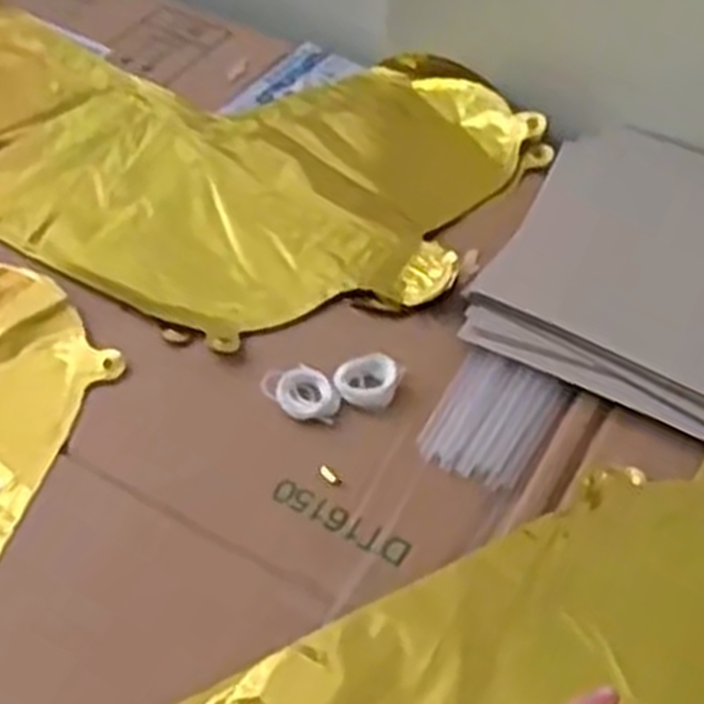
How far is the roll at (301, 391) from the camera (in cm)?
51.0
